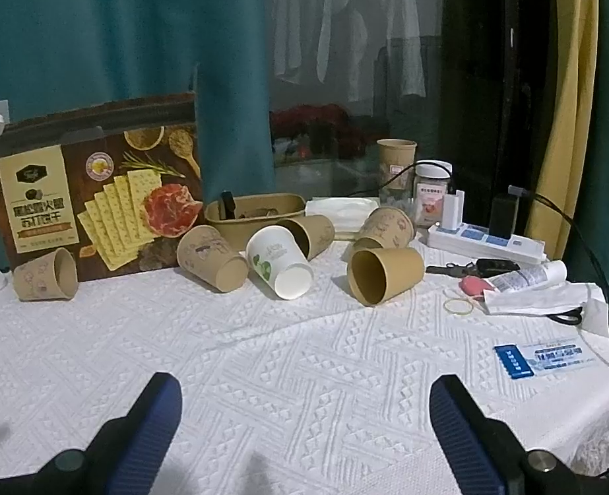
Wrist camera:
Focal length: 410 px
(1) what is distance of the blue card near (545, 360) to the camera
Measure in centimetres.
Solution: 37.7 cm
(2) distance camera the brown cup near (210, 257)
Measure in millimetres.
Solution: 527 mm
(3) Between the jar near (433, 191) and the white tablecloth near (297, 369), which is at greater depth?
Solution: the jar
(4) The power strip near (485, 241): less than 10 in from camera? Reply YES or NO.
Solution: NO
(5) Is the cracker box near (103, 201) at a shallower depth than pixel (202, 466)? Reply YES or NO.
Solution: NO
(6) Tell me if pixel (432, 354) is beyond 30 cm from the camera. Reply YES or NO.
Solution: YES
